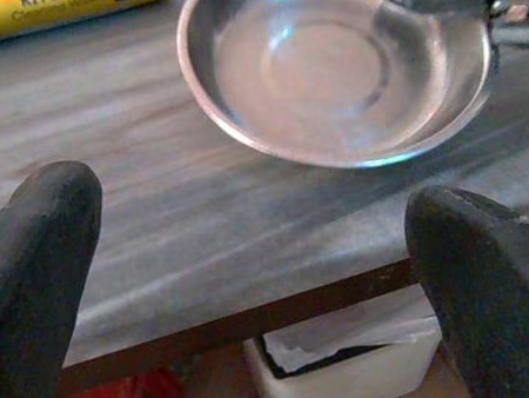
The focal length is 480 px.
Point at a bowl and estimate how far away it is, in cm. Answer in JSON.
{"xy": [319, 72], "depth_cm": 27.3}
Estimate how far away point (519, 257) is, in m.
0.07
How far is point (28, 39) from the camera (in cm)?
43.7
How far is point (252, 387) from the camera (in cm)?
88.3
